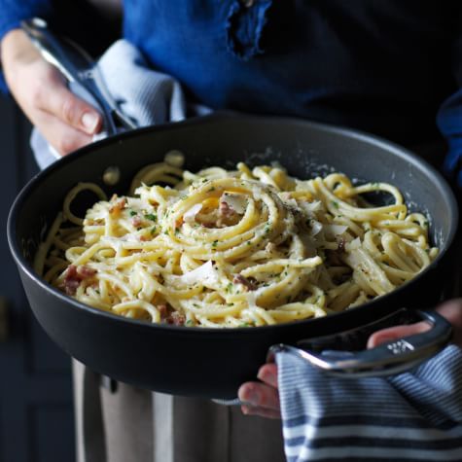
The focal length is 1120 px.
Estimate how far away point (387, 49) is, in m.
0.87
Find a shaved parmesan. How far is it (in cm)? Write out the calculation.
Location: (200, 275)
Opposite edges: (175, 279), (217, 272)
Apparent span = sqrt((217 - 175)^2 + (279 - 272)^2) = 43 px
True span: about 2.8 cm
Depth = focal length * true span / apparent span = 1120 * 2.8 / 43 = 72.9 cm
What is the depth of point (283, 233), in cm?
75.2
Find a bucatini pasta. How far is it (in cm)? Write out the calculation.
Location: (233, 245)
Opposite edges: (38, 251), (435, 248)
Apparent span = sqrt((435 - 38)^2 + (251 - 248)^2) = 397 px
True span: about 26.9 cm
Depth = focal length * true span / apparent span = 1120 * 26.9 / 397 = 75.9 cm
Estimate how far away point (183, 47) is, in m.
0.89
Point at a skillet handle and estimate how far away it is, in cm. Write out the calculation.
Location: (376, 355)
Opposite edges: (269, 361), (448, 339)
Apparent span = sqrt((448 - 269)^2 + (361 - 339)^2) = 180 px
True span: about 10.1 cm
Depth = focal length * true span / apparent span = 1120 * 10.1 / 180 = 62.8 cm
